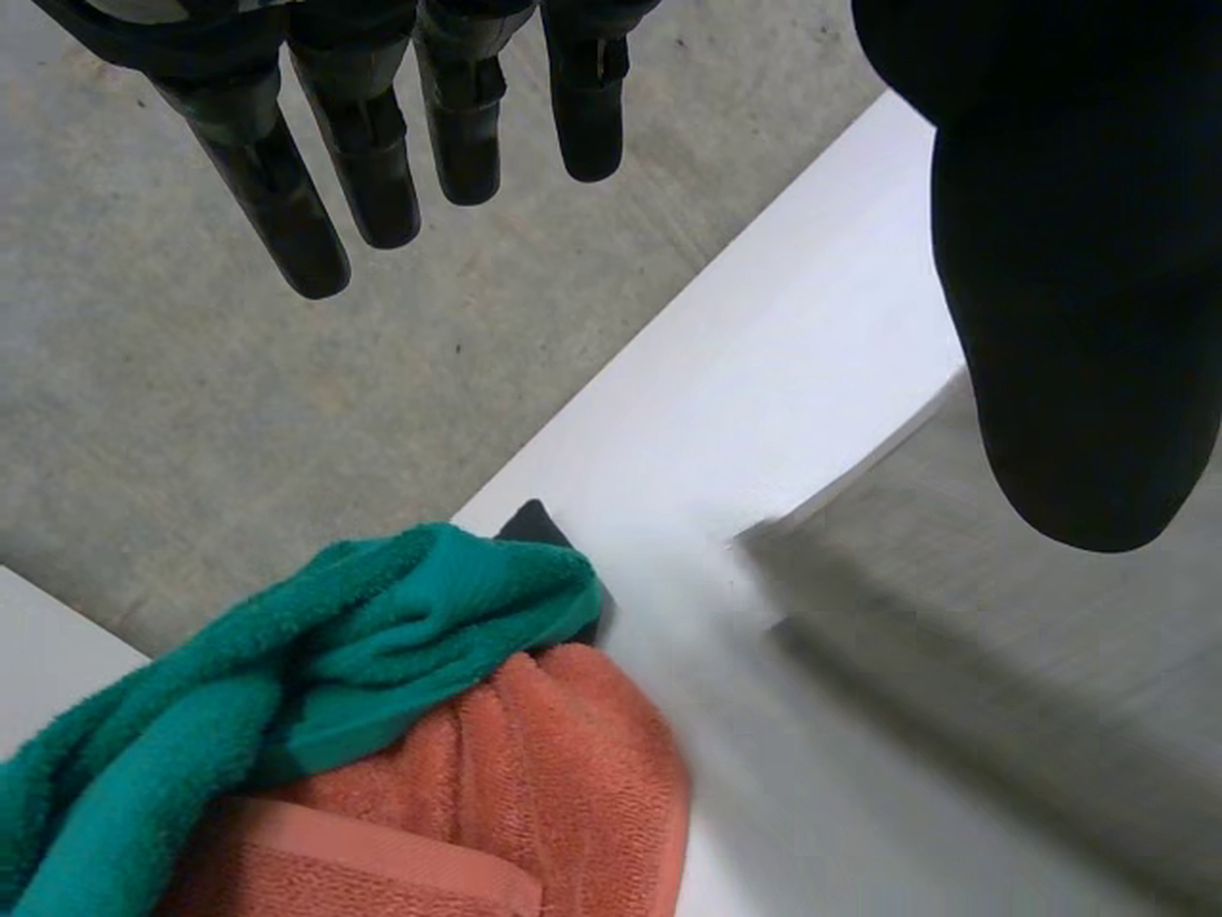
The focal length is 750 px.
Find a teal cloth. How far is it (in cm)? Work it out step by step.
Pixel: (319, 669)
Edge pixels: (218, 620), (316, 770)
Span in the image = sqrt((316 - 218)^2 + (770 - 620)^2) = 179 px
True span ≈ 6.7 cm
Distance from the camera = focal length * true span / span in the image = 750 * 6.7 / 179 = 28.1 cm
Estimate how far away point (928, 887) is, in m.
0.19
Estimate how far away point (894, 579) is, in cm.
26.0
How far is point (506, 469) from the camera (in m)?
0.65
